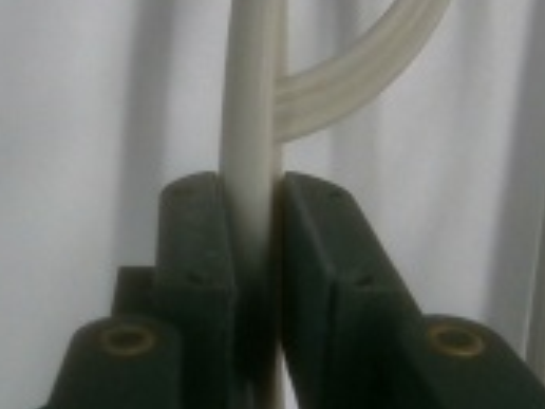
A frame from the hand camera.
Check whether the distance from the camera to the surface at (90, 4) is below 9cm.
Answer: no
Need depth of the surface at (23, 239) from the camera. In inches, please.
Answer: roughly 6.1in
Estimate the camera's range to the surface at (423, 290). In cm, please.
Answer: roughly 16.8cm
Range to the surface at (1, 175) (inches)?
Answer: roughly 6.2in
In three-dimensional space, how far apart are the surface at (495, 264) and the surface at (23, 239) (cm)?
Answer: roughly 11.2cm
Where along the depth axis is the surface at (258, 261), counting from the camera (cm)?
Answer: roughly 9.4cm
